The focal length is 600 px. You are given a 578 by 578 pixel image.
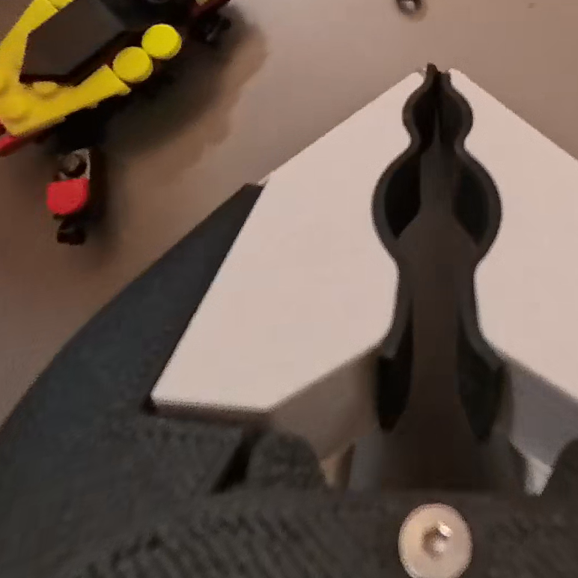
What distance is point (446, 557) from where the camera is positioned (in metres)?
0.059

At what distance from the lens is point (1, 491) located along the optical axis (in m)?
0.072

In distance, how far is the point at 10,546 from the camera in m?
0.068

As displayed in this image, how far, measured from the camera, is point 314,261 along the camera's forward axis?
0.085m

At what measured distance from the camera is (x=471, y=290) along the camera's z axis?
0.253 feet

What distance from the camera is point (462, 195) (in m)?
0.104

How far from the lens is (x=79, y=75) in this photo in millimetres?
140

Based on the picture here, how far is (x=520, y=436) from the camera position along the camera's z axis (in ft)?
0.250

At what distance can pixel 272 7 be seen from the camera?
152mm
